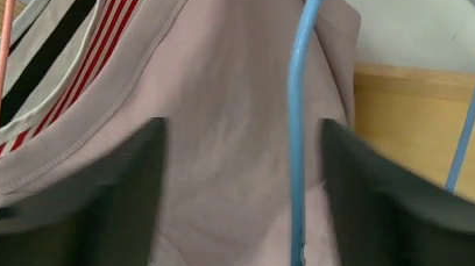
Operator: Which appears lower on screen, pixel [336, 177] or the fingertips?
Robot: In the photo, pixel [336, 177] appears lower than the fingertips.
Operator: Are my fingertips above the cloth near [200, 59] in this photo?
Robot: No.
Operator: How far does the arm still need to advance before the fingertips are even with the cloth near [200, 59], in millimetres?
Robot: Estimated 125mm.
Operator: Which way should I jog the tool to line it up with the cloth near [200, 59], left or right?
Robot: Left, I think.
